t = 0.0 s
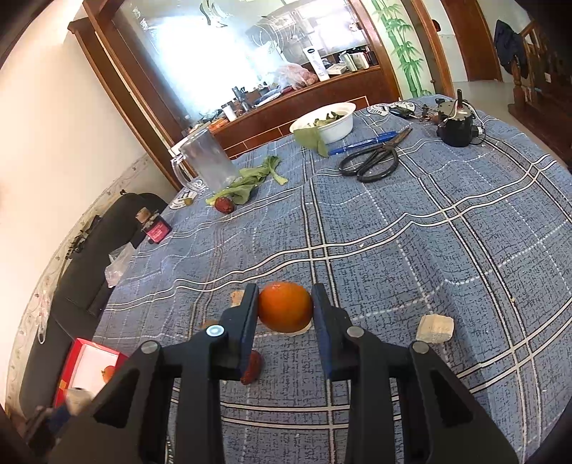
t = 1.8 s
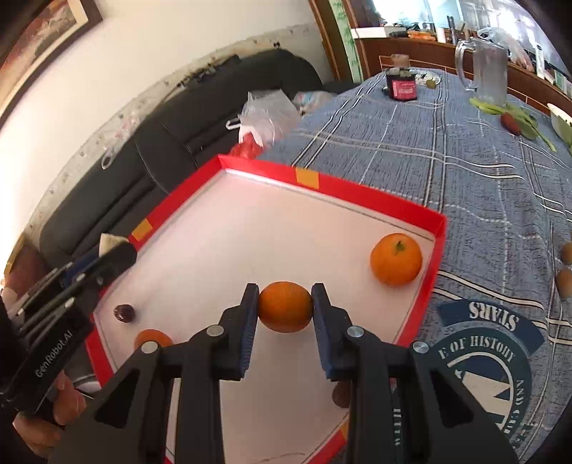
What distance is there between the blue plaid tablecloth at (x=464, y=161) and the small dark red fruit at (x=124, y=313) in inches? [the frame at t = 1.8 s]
about 15.3 inches

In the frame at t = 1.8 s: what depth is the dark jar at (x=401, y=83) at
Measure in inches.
about 10.8 inches

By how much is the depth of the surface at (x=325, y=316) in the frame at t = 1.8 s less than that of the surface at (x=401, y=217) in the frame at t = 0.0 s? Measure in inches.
4.4 inches

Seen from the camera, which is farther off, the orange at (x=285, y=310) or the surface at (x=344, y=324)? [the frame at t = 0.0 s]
the orange at (x=285, y=310)

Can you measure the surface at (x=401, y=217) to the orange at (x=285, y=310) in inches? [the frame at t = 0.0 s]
about 6.5 inches

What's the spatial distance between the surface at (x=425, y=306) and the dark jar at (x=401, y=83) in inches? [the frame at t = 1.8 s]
about 14.8 inches

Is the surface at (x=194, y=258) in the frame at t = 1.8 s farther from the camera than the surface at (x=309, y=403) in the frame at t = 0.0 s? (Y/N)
Y

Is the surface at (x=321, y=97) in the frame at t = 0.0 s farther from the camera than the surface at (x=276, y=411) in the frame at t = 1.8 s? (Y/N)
Y

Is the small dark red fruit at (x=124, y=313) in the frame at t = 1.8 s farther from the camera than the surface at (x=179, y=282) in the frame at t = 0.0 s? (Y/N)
N

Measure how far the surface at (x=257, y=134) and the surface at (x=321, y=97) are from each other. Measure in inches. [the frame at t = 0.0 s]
about 13.3 inches

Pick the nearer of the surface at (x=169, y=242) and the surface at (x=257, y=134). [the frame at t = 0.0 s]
the surface at (x=169, y=242)

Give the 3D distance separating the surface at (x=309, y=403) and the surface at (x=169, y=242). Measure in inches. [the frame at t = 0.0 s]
about 16.7 inches

